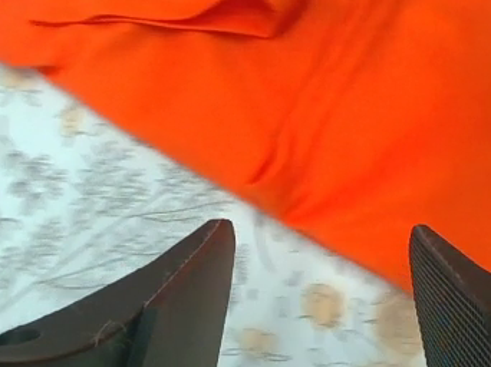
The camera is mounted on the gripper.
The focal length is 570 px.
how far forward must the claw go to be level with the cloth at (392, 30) The cloth at (392, 30): 14.2 centimeters.
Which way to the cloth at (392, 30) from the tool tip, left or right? The answer is right.
